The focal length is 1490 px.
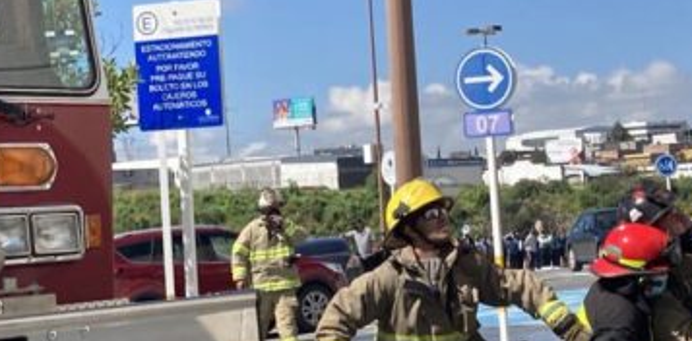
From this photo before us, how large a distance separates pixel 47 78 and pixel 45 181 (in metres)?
0.36

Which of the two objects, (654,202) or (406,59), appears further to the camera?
(406,59)

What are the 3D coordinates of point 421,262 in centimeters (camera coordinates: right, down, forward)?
(36, 43, 701)

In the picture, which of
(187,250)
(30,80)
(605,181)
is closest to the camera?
(30,80)

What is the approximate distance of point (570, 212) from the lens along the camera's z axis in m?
55.3

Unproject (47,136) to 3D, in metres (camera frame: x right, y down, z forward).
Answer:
(-0.98, -0.11, 4.88)

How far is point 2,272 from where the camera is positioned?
4498 millimetres

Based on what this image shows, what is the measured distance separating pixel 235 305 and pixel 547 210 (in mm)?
48754

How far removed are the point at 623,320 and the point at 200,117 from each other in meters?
4.42

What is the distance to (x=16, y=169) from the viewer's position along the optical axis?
480cm

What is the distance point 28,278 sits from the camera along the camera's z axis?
476 centimetres

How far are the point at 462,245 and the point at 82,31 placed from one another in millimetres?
2681

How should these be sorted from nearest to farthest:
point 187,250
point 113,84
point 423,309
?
1. point 423,309
2. point 187,250
3. point 113,84

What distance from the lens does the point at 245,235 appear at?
1367cm

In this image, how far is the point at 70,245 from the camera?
491 centimetres

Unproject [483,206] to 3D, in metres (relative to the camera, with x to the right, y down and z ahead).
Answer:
(4.90, 1.28, 53.08)

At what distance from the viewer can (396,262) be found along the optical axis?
703cm

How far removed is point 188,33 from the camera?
1018 centimetres

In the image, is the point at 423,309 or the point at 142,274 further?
the point at 142,274

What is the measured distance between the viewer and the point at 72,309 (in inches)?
169

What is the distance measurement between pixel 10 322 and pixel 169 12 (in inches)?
256

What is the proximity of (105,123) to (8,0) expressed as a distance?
0.52 meters

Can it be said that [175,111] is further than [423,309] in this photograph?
Yes
